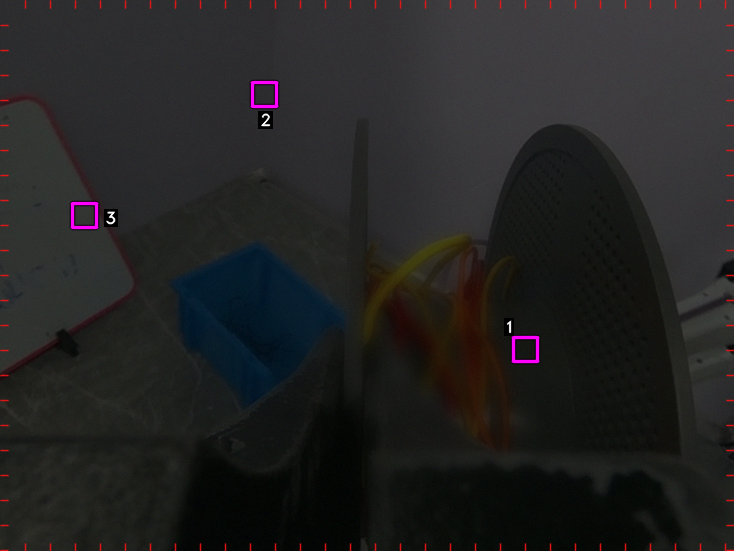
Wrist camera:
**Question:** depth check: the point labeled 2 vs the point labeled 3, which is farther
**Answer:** the point labeled 2

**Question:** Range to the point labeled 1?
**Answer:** 18.3 cm

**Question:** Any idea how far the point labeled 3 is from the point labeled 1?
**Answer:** 75.9 cm

